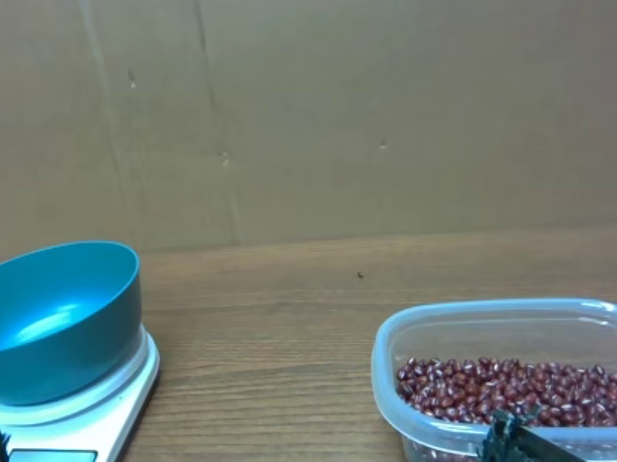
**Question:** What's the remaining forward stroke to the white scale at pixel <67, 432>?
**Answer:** 19.1 centimetres

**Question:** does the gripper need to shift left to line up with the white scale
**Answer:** yes

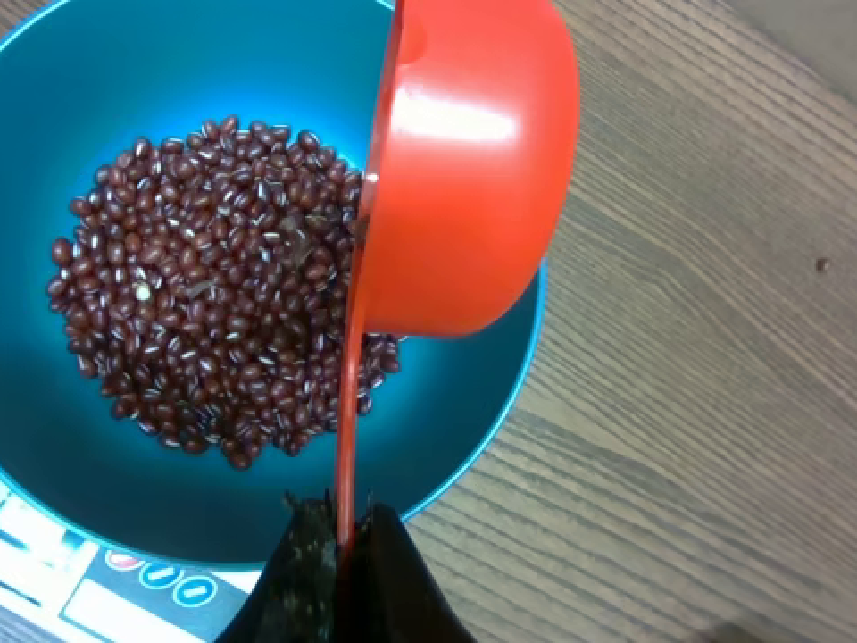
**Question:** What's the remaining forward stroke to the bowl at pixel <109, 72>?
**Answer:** 12.1 centimetres

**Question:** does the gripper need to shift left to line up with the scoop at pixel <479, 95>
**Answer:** no

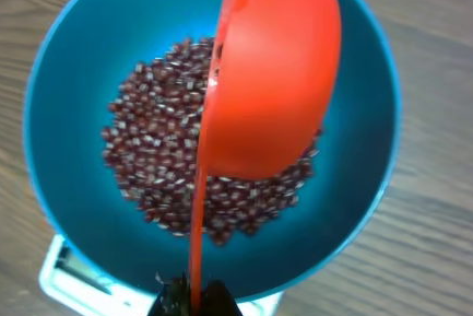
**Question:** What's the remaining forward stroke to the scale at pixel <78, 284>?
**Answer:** 11.6 centimetres

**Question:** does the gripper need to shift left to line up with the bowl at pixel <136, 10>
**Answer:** yes

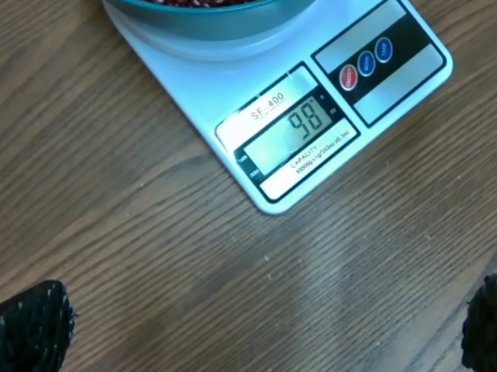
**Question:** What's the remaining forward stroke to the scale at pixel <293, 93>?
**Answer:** 16.8 centimetres

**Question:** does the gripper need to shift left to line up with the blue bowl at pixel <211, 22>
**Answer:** yes

